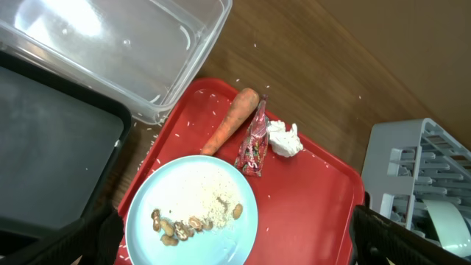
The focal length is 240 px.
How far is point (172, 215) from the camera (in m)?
0.325
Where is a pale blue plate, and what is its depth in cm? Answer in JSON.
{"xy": [216, 246], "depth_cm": 34.8}
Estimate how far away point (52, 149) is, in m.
0.284
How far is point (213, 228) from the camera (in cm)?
34.8
